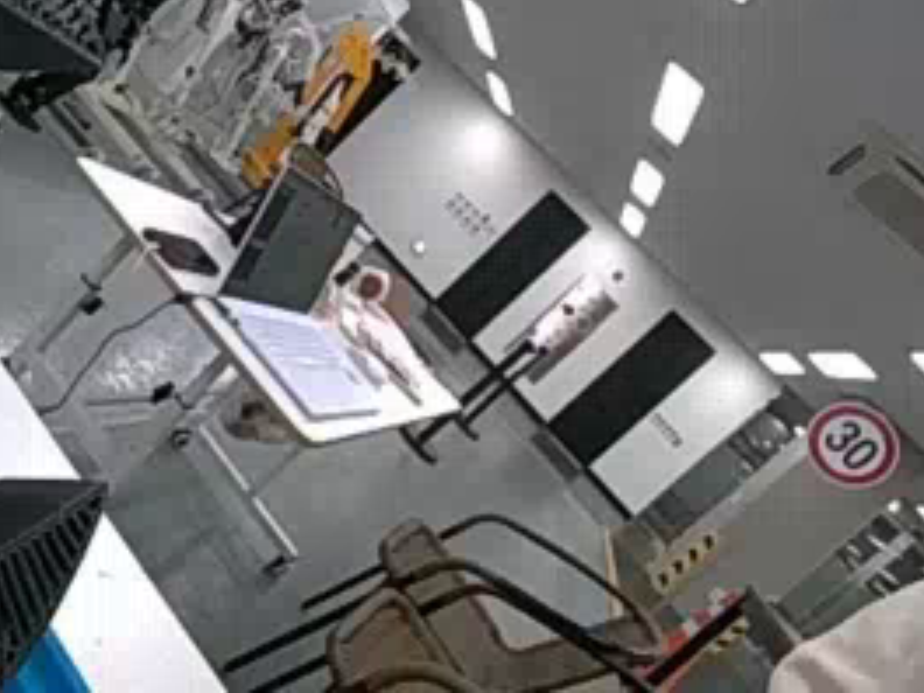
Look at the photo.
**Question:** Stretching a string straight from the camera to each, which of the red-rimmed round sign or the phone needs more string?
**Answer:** the red-rimmed round sign

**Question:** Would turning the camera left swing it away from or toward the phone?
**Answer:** toward

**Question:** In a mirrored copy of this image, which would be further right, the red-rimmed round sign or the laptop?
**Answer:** the laptop

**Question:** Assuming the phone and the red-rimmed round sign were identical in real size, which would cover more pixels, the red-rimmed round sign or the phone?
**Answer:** the phone

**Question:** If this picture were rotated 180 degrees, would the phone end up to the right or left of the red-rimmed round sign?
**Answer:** right

